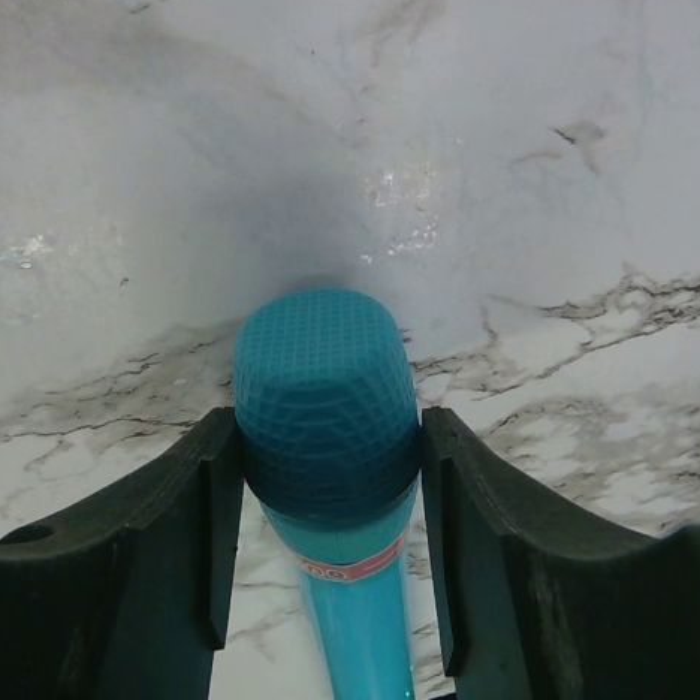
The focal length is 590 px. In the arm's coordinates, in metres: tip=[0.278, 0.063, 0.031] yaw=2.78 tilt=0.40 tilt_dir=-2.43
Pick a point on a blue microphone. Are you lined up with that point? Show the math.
Blue microphone: pixel (323, 397)
Spot straight below the gripper: (336, 421)
Error right in the image ≈ -0.006 m
Error up in the image ≈ 0.024 m
Image right, in the arm's axes = (cos(yaw), sin(yaw)) = (cos(2.78), sin(2.78)) = (-0.935, 0.354)
Image up, in the arm's axes = (-sin(yaw), cos(yaw)) = (-0.354, -0.935)
Move = error right × image right + error up × image up = -0.006 × (-0.935, 0.354) + 0.024 × (-0.354, -0.935) = (-0.003, -0.025) m
Target = tip + move = (0.278, 0.063) + (-0.003, -0.025) = (0.275, 0.038) m
Distance to move = √((-0.003)² + (-0.025)²) = 0.025 m
Lined up (within 0.02 m)? 0.025 ≥ 0.02, so no
